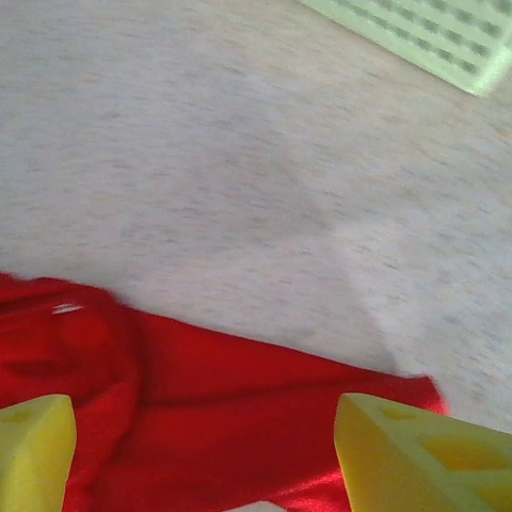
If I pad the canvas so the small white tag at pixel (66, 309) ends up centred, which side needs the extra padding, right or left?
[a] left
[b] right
a
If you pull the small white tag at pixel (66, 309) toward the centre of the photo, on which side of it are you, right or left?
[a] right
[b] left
a
